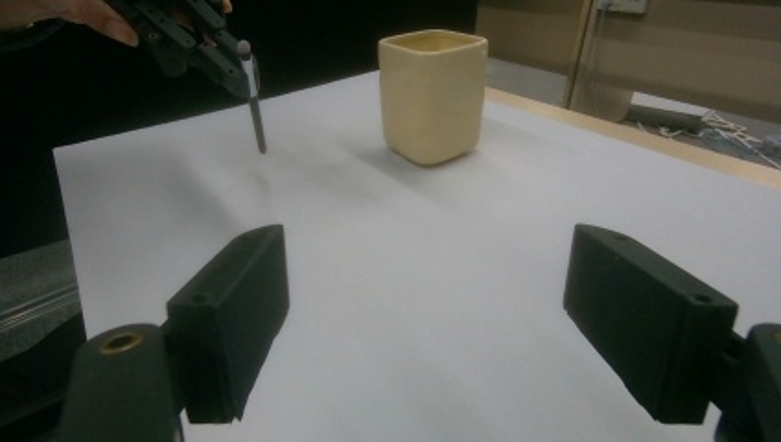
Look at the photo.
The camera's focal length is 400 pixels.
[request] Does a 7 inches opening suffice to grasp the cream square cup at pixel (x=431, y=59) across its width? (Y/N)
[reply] Y
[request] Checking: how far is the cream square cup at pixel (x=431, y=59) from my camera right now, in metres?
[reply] I'd say 0.338 metres.
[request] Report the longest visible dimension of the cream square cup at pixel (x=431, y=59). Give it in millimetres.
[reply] Estimated 142 millimetres.
